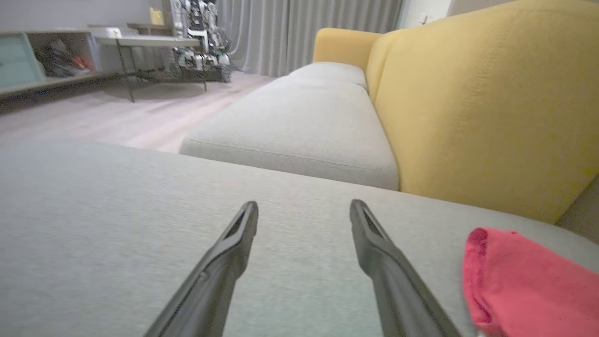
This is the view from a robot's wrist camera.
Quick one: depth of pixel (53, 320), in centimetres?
about 15.7 cm
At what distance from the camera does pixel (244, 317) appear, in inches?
about 6.8 in
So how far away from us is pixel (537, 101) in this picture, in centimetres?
about 34.4 cm
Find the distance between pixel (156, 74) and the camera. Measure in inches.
about 100.8 in
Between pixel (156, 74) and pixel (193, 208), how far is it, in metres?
about 3.030 m
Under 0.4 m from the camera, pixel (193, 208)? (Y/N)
Y
